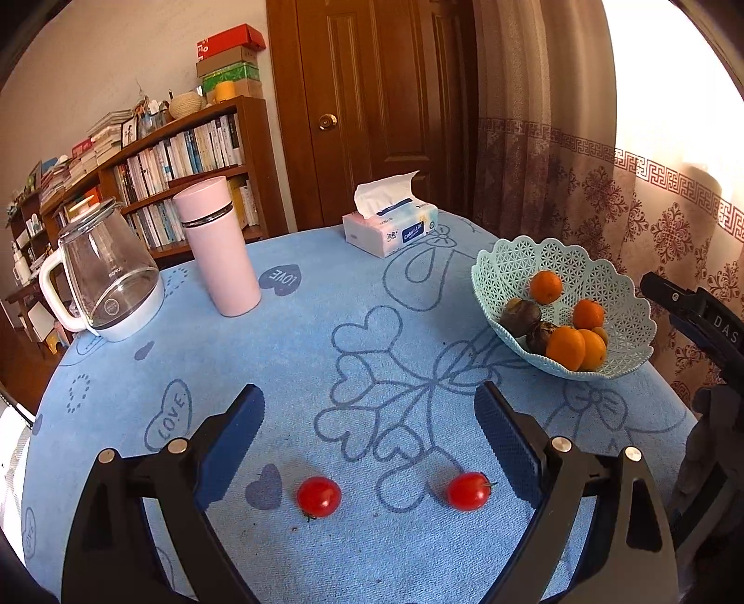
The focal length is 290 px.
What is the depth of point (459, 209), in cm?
121.1
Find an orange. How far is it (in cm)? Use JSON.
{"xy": [567, 347], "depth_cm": 19.4}
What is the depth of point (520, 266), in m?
0.317
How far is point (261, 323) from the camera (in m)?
0.313
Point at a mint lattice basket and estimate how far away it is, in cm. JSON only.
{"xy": [502, 273], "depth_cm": 31.0}
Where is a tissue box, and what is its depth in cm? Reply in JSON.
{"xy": [399, 225], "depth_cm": 39.7}
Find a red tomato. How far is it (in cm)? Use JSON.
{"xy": [319, 495], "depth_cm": 14.7}
